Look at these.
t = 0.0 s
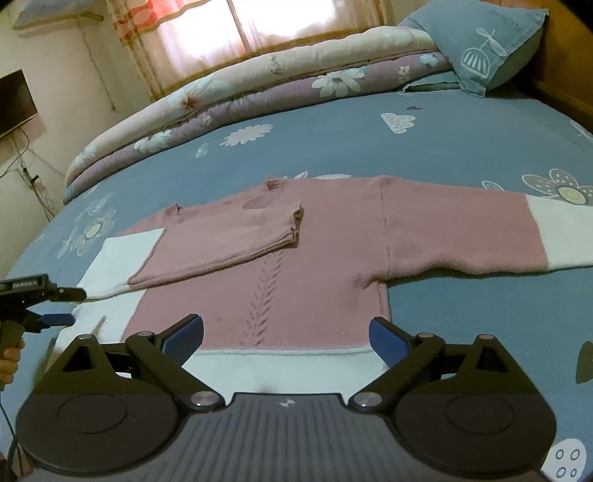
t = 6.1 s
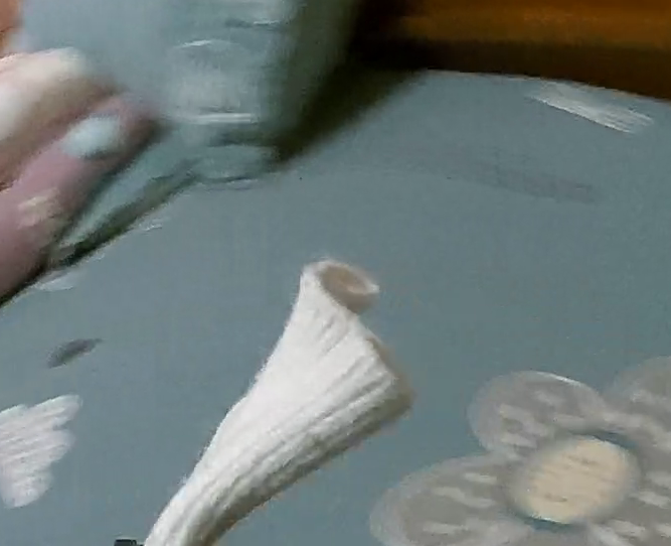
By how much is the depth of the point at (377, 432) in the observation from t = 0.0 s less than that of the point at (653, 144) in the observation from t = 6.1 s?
423 millimeters
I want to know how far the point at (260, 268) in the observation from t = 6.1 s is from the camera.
Approx. 548 millimeters
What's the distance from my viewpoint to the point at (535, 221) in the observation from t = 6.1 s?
Approx. 453 millimeters
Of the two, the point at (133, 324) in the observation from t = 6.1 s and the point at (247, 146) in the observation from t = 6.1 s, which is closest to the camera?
The point at (133, 324) in the observation from t = 6.1 s
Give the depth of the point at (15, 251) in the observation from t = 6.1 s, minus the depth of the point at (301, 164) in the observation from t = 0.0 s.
293 millimeters
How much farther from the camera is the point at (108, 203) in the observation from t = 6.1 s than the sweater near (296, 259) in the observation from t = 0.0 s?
494 millimeters
